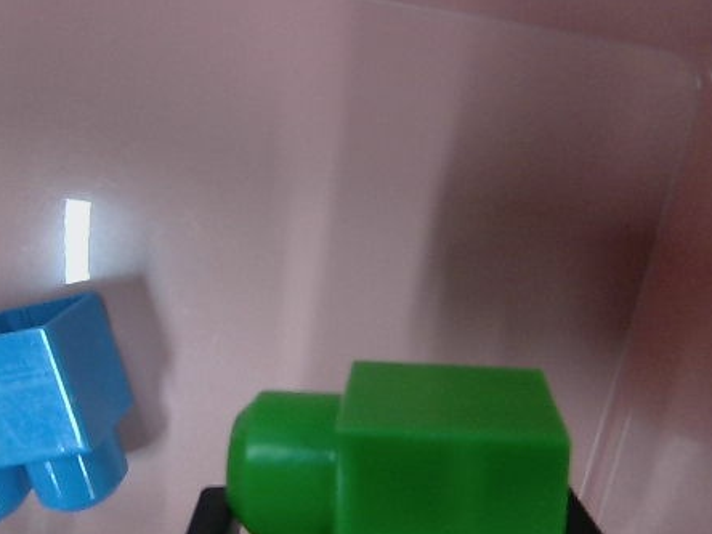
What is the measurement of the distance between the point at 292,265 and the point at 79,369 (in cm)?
6.7

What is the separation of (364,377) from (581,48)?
0.376 feet

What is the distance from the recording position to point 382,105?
0.21 metres

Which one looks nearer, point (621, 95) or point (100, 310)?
point (621, 95)

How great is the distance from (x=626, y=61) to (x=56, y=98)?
15.8cm

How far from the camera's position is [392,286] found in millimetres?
219

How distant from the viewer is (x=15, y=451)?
202 mm

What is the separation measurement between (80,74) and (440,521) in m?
0.16

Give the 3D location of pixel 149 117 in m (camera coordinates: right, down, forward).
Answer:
(-0.059, -0.043, 0.211)

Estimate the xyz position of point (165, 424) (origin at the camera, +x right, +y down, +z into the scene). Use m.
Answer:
(-0.061, 0.050, 0.236)

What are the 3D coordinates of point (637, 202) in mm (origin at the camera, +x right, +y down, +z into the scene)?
(78, -18, 208)

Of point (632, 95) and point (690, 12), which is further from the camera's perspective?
point (632, 95)

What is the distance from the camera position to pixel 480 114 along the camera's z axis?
205 millimetres

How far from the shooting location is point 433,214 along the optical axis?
0.698 ft

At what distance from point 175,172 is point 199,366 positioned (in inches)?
2.39

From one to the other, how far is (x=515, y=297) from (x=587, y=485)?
0.06 metres

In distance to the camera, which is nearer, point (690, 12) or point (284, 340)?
point (690, 12)

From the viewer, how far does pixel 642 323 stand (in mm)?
214

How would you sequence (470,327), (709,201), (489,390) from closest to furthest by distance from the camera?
1. (489,390)
2. (709,201)
3. (470,327)

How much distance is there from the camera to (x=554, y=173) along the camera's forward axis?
20.8 centimetres

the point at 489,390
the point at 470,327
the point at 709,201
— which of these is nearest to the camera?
the point at 489,390

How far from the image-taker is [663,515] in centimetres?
19.0

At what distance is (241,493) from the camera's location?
132 millimetres
